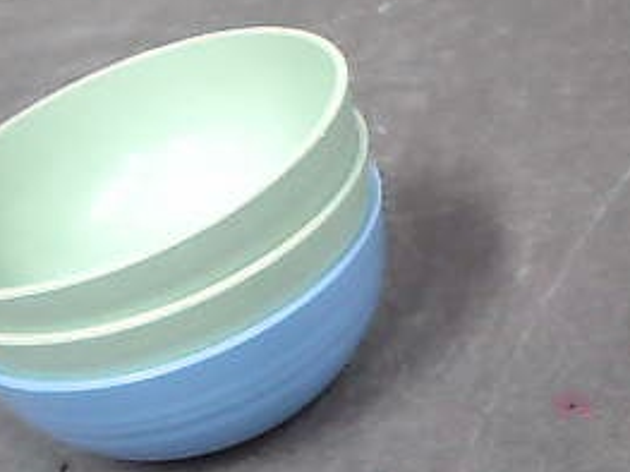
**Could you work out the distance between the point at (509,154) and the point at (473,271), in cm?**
approximately 7.5 cm

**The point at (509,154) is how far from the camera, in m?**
approximately 0.423 m

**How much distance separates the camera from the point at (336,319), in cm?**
approximately 29.8 cm

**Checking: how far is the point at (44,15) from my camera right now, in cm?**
approximately 74.4 cm

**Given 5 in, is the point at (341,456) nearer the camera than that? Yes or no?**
no

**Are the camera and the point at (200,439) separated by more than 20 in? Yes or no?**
no

